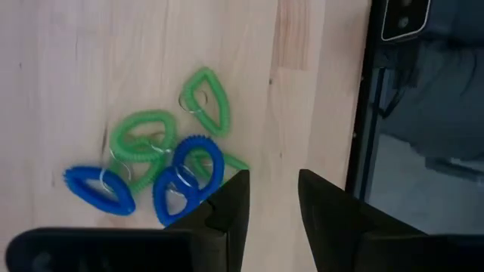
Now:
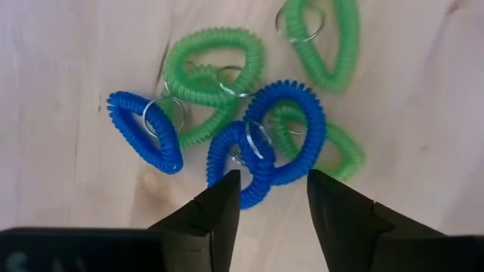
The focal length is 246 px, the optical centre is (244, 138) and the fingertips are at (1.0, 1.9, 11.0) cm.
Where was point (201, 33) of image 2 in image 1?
[132, 116]
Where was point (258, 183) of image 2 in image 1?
[191, 202]
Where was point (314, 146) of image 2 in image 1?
[220, 170]
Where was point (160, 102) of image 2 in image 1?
[110, 167]
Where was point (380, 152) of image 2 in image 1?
[259, 163]
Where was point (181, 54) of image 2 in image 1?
[121, 132]
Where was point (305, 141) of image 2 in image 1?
[214, 168]
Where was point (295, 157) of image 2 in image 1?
[210, 180]
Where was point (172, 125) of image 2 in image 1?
[123, 181]
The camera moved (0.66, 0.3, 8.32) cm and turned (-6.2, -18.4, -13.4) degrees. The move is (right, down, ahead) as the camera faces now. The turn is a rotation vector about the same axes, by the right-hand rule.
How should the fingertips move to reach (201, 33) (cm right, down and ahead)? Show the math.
Same point in image 1: (132, 116)
Lens distortion: small
Without the rotation = (132, 116) rotated by (6.2, 18.4, 13.4) degrees = (226, 77)
Parallax in y = 77 - 33 = 44 px
Pixels from centre = 77 - 138 = -61 px
Depth = (focal length · move down - pixels from centre · move ahead) / parallax = (246 · 0.3 - (-61) · 8.32) / 44 = (73.8 - (-507.52)) / 44 = 581.32 / 44 = 13.2 cm
Right of the camera = (x - centre x) · depth / focal length = (201 - 244) · 13.2 / 246 = -2.3 cm
Down from the camera = (y - centre y) · depth / focal length = (33 - 138) · 13.2 / 246 = -5.6 cm
From the fingertips = (right, down, depth) - fingertips = (-2.3, -5.6, 13.2) - (1.0, 1.9, 11.0) = (-3.3, -7.5, 2.2) cm
Between the fingers? no
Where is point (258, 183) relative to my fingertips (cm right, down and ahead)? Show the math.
Same point in image 1: (191, 202)
Lens distortion: small
Without the rotation = (191, 202) rotated by (6.2, 18.4, 13.4) degrees = (261, 169)
Parallax in y = 169 - 183 = -14 px
Pixels from centre = 169 - 138 = 31 px
Depth = (focal length · move down - pixels from centre · move ahead) / parallax = (246 · 0.3 - 31 · 8.32) / (-14) = (73.8 - 257.92) / (-14) = -184.12 / (-14) = 13.2 cm
Right of the camera = (x - centre x) · depth / focal length = (258 - 244) · 13.2 / 246 = 0.8 cm
Down from the camera = (y - centre y) · depth / focal length = (183 - 138) · 13.2 / 246 = 2.4 cm
From the fingertips = (right, down, depth) - fingertips = (0.8, 2.4, 13.2) - (1.0, 1.9, 11.0) = (-0.2, 0.5, 2.2) cm
Between the fingers? no
